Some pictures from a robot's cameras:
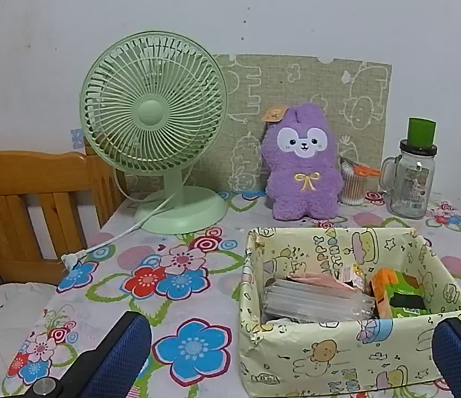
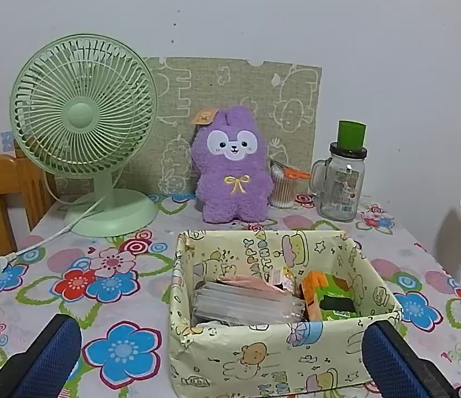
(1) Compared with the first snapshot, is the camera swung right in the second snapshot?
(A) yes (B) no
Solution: (A) yes
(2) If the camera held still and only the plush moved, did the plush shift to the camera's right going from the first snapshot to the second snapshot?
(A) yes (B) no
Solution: (B) no
